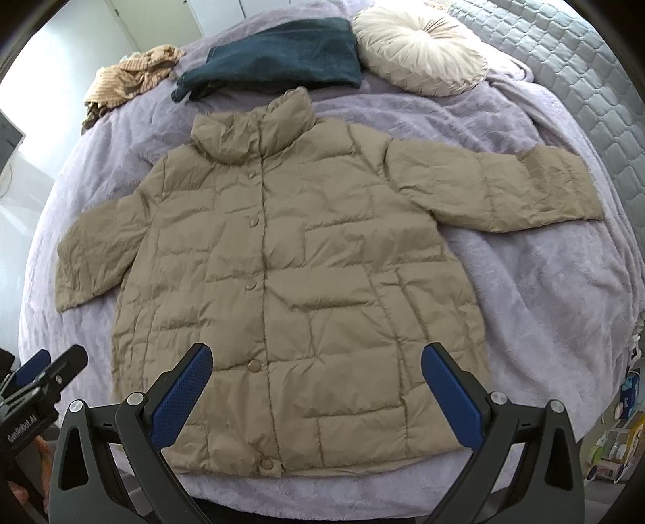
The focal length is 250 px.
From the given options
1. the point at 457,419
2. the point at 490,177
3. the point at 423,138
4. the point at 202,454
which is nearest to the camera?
the point at 457,419

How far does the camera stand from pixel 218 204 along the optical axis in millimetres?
373

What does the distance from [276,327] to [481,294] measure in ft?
0.895

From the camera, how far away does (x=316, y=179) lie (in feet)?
1.184

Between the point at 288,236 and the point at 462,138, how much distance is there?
38.5 centimetres

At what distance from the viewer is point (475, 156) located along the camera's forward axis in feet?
1.099

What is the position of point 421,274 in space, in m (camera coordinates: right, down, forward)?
(0.134, 0.002, 0.297)

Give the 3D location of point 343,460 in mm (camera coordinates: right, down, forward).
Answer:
(31, 213, 222)

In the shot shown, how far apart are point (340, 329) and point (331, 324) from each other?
1.2cm

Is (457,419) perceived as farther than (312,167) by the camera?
No

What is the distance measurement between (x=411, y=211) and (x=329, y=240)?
4.86 inches

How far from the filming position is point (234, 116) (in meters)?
0.394

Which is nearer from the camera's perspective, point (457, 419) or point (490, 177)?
point (457, 419)

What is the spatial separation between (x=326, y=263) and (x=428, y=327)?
0.151 meters

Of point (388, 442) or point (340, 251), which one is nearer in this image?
point (388, 442)

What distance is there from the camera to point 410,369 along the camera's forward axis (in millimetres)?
253

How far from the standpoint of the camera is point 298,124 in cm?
36.1

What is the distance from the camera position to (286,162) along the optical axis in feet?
1.268

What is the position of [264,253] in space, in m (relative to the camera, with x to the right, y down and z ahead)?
(-0.071, -0.027, 0.331)

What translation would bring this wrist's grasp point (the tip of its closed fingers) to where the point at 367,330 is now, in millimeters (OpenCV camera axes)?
(57, 29, 146)

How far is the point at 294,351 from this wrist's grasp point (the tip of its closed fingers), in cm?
15.6

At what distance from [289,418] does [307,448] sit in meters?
0.042

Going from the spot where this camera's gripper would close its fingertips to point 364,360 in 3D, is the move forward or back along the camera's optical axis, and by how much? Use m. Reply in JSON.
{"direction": "forward", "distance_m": 0.133}

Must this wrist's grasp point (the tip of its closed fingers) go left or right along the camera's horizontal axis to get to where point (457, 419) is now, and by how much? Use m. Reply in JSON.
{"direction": "right", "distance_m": 0.052}

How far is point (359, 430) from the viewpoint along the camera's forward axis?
0.233 meters

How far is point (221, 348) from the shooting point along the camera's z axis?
0.893ft

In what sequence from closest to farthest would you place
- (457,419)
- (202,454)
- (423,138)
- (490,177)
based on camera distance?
1. (457,419)
2. (202,454)
3. (490,177)
4. (423,138)
